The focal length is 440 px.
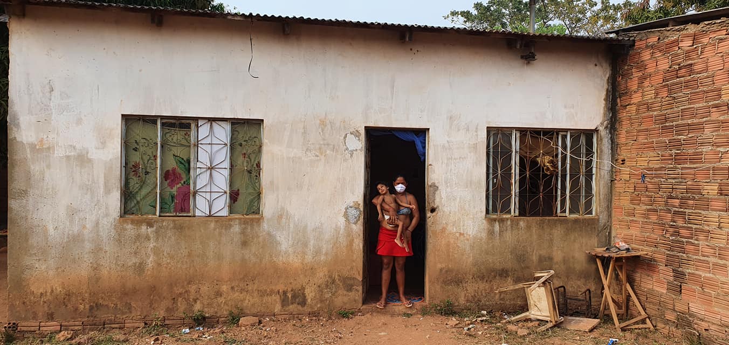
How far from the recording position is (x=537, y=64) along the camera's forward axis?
5.54 metres

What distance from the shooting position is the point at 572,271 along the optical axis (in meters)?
5.64

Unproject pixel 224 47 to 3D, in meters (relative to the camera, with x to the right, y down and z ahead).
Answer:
(-1.60, -1.43, 4.98)

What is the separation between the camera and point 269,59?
506cm

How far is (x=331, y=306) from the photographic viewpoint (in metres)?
5.26

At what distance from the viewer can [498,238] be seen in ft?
18.1

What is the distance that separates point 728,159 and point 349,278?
4.22 metres

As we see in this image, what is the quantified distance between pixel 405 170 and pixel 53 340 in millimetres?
6087

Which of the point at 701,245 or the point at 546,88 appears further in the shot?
the point at 546,88

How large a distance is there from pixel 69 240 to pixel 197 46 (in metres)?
2.55

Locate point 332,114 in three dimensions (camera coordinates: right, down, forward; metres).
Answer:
(-0.38, -0.70, 5.20)

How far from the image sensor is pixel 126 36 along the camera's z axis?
4805 millimetres

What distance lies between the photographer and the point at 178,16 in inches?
192

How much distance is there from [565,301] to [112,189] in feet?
18.3

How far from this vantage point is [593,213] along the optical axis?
18.7 ft

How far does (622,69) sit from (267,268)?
5.09 meters

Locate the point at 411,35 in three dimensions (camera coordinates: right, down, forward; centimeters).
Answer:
(56, -164, 520)

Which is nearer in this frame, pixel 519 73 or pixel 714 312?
pixel 714 312

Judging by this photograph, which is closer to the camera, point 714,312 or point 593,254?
point 714,312

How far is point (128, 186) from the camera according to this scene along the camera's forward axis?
4.88 meters

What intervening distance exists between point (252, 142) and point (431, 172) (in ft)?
7.18
